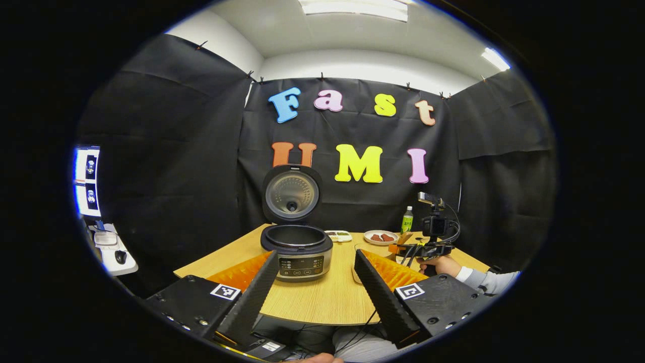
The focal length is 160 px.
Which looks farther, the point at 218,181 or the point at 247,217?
the point at 247,217

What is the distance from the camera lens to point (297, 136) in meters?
1.086

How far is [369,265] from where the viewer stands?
0.108 meters

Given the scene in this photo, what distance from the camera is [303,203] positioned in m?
0.592

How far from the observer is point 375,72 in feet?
3.598

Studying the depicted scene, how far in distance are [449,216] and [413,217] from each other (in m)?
0.286

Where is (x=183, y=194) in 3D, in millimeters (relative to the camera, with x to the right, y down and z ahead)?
(-773, 66, 652)

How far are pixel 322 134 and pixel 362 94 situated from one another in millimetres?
513

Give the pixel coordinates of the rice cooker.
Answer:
(296, 251)

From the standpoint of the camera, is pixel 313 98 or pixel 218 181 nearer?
pixel 218 181

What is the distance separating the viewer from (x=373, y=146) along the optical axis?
1043 mm

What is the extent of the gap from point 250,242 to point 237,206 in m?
0.501

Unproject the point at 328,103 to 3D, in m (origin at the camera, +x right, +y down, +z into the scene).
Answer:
(0.053, -0.693, 1.074)

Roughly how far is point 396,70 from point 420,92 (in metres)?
0.380

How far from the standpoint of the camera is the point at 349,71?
44.43 inches

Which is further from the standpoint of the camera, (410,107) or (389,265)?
(410,107)

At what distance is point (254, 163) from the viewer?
1066 mm

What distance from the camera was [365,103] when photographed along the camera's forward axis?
1.045 meters
